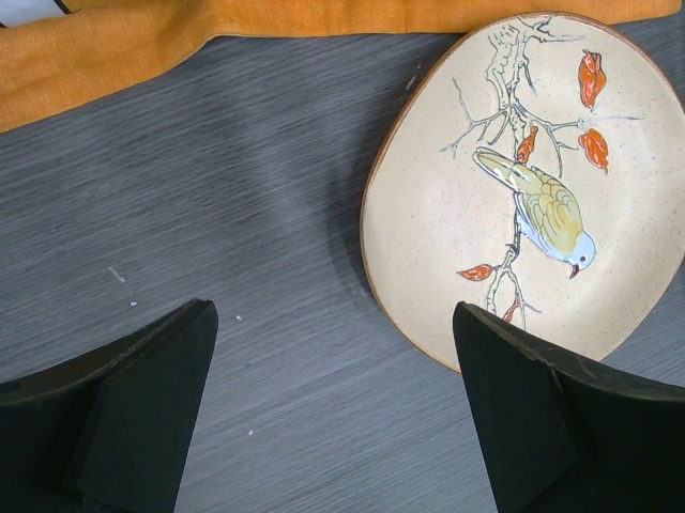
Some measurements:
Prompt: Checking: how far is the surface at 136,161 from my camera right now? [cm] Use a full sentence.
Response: The distance from the camera to the surface at 136,161 is 21.1 cm.

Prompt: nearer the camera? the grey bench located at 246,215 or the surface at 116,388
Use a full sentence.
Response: Of the surface at 116,388 and the grey bench located at 246,215, the one nearer the lens is the surface at 116,388.

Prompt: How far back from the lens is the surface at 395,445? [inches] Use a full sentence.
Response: The distance between the lens and the surface at 395,445 is 10.7 in.

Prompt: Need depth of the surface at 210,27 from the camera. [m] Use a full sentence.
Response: The surface at 210,27 is at a depth of 0.191 m.

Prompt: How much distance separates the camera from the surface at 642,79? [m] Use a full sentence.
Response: Along the camera's viewing axis, the surface at 642,79 is 0.225 m out.

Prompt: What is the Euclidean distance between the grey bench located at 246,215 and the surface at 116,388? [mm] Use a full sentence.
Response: The direct distance between the grey bench located at 246,215 and the surface at 116,388 works out to 153 mm.

